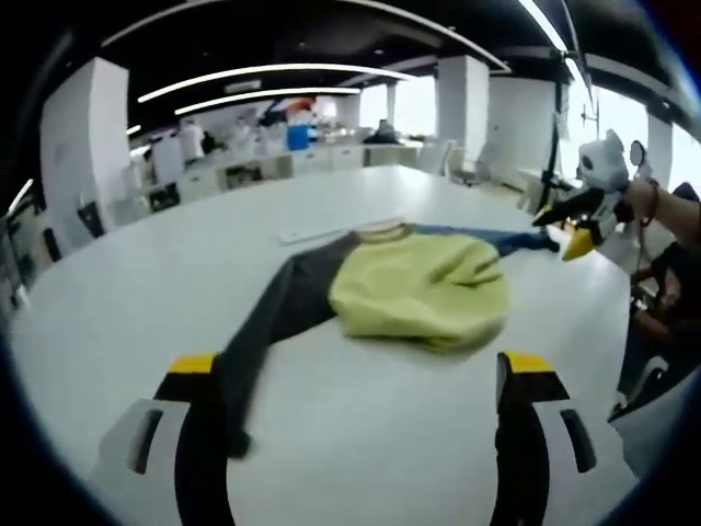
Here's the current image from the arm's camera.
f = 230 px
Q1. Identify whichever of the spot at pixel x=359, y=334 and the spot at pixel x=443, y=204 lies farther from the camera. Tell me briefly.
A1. The more distant is the spot at pixel x=443, y=204.

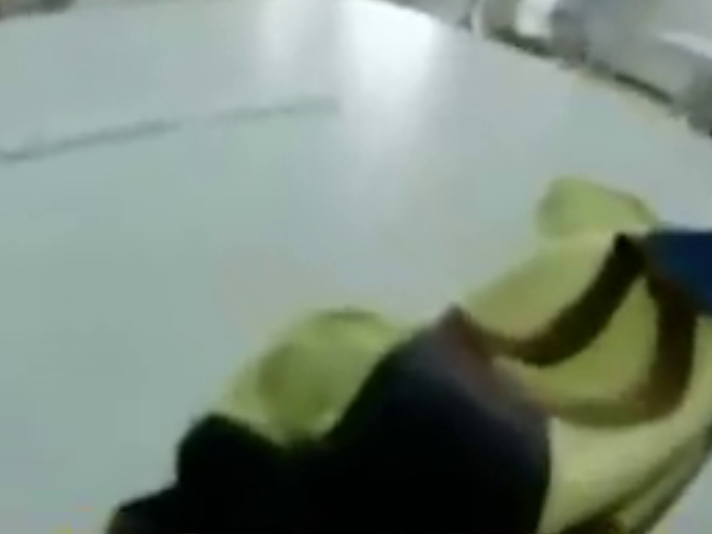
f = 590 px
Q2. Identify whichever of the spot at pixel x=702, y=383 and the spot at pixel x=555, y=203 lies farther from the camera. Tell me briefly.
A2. The more distant is the spot at pixel x=555, y=203.

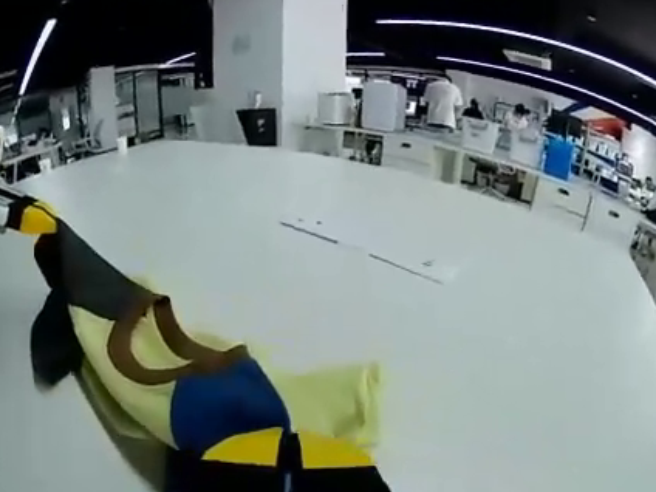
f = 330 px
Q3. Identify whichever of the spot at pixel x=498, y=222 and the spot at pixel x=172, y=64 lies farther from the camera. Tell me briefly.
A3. The more distant is the spot at pixel x=172, y=64.

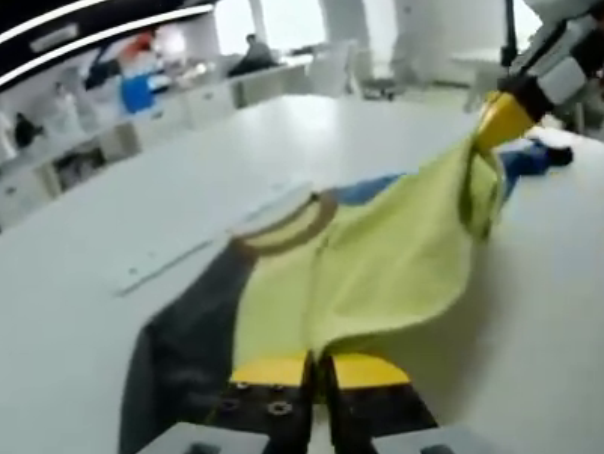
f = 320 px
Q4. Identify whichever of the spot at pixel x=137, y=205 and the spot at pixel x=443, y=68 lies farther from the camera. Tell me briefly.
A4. The more distant is the spot at pixel x=443, y=68.

